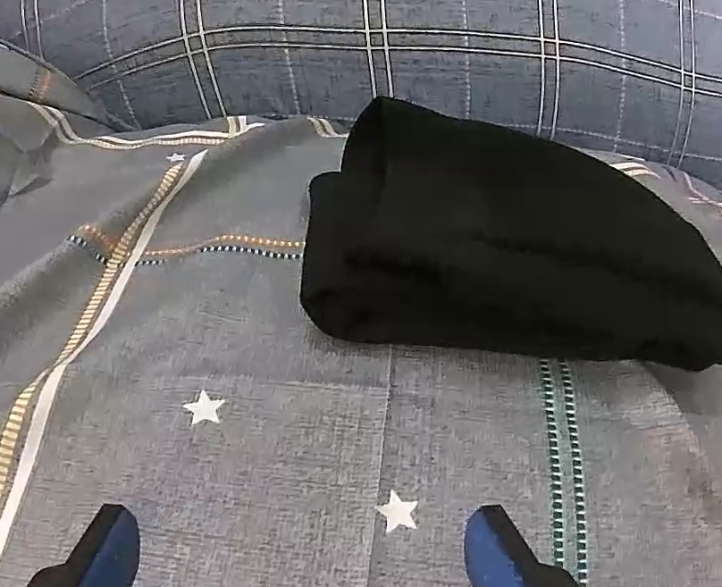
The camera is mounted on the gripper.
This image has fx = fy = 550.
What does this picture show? A folded piece of black fabric lies on a grey cover with white stars and coloured stripes, with plaid fabric behind it and two blue-and-black gripper fingertips at the bottom edge.
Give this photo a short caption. Folded black fabric on patterned bedding
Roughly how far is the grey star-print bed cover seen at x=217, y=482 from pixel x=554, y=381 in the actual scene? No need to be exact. 0.16 metres
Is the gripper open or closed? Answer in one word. Open
